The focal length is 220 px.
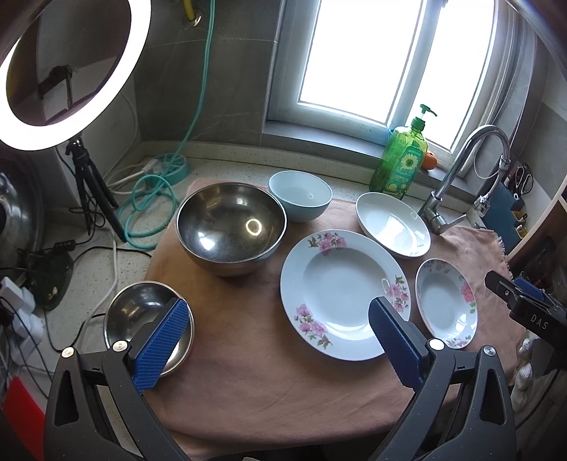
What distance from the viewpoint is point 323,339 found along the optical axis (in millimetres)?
240

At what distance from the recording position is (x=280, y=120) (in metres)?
0.58

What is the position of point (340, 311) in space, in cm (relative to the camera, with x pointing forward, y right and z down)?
(28.4, 8.6, 10.7)

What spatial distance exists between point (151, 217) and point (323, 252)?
342mm

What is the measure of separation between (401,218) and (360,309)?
265 mm

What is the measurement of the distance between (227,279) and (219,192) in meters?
0.13

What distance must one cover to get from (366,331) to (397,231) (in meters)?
0.24

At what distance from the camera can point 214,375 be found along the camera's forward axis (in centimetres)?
21.2

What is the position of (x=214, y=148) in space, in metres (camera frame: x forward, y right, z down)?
(0.526, -0.173, -0.230)

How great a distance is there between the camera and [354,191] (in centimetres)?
55.1

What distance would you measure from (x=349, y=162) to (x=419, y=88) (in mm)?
363

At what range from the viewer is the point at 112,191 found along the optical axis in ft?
1.14

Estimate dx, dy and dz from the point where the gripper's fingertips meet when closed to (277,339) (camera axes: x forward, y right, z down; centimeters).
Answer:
(12.3, -0.3, 9.7)

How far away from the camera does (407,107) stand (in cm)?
50.6

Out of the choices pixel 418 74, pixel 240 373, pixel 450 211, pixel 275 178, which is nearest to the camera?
pixel 240 373

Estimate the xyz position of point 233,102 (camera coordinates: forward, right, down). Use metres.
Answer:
(0.443, -0.110, -0.318)

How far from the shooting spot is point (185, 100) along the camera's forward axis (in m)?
0.43

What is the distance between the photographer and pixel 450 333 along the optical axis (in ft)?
0.87

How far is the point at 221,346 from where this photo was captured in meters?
0.24

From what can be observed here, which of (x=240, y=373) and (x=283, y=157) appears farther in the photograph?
(x=283, y=157)

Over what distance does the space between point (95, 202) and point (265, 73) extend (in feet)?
1.46

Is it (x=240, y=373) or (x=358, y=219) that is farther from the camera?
(x=358, y=219)

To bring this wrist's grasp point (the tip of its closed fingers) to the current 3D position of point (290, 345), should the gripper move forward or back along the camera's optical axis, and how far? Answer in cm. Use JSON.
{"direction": "forward", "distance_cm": 12.0}

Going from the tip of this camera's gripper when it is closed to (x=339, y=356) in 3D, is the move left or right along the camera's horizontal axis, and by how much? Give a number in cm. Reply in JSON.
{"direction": "right", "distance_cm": 7.1}

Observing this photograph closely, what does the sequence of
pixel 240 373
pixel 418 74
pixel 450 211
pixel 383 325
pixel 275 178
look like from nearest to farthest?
1. pixel 383 325
2. pixel 240 373
3. pixel 275 178
4. pixel 418 74
5. pixel 450 211

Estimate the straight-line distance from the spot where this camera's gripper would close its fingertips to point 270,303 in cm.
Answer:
16.5
